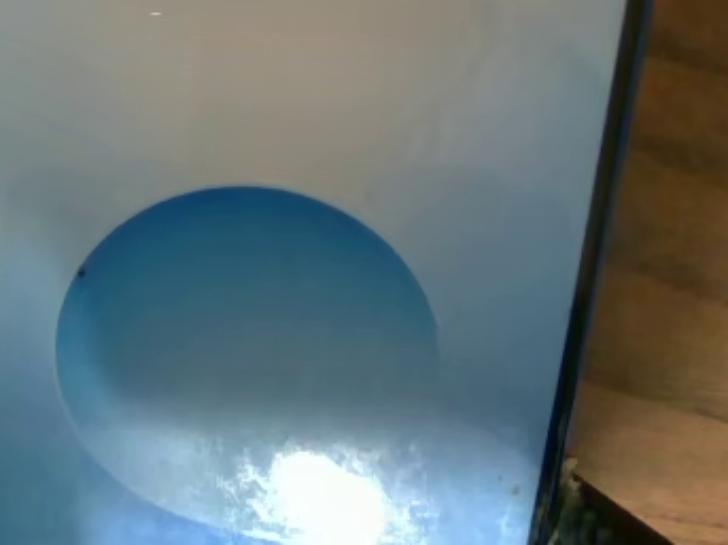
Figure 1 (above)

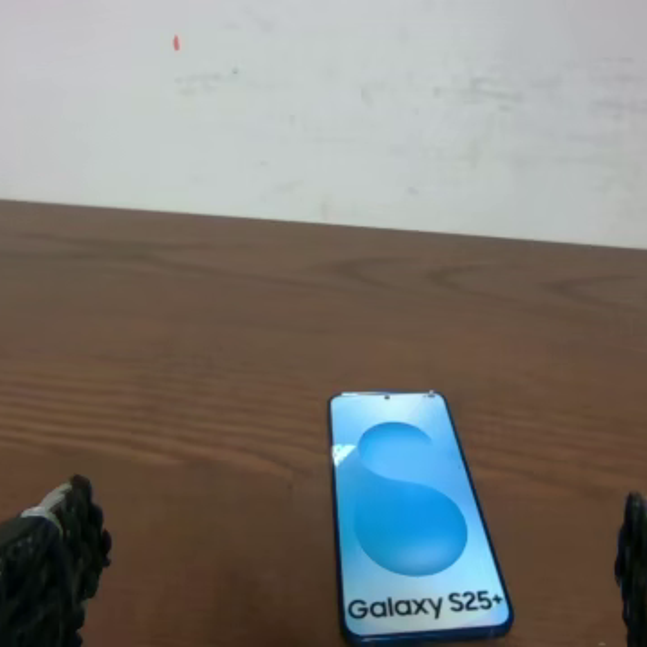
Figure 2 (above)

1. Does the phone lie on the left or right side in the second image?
Right
